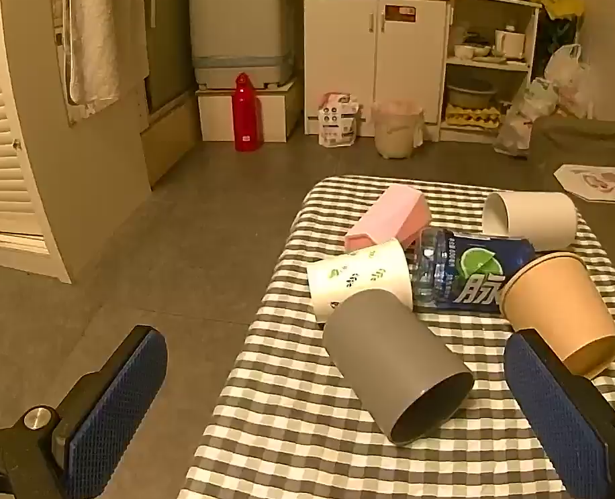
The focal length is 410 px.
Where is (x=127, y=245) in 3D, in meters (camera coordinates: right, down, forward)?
(-0.632, -0.006, 1.361)

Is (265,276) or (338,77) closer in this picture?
(265,276)

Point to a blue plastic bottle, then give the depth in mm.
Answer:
(467, 271), 338 mm

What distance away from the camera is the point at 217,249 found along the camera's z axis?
1335 mm

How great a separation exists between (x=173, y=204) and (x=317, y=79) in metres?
0.980

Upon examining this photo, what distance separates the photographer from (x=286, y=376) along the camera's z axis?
31.9 cm

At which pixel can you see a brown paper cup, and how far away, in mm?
[561,312], 267 mm

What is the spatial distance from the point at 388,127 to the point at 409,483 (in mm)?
1731

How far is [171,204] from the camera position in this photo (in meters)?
1.588

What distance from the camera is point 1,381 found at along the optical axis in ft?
2.776

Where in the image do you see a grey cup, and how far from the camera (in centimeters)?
[397,372], 24.6 centimeters

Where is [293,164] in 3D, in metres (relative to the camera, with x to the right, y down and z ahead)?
(-0.068, -0.388, 1.873)

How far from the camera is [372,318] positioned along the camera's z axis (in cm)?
28.3

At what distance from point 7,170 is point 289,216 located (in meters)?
0.993

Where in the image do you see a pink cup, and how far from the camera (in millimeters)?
(390,217), 414 millimeters

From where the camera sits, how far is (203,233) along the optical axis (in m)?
1.418

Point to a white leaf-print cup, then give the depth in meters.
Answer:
(360, 278), 0.332 meters

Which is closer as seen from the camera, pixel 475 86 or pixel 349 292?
pixel 349 292

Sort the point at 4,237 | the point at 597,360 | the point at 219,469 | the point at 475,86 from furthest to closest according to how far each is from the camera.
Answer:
the point at 475,86 > the point at 4,237 > the point at 597,360 > the point at 219,469

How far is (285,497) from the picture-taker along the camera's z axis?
0.234m

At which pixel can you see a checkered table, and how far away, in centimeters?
[350, 493], 23.5 centimeters

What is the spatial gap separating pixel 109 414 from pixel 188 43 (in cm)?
218.0

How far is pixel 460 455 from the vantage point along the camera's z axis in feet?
0.825
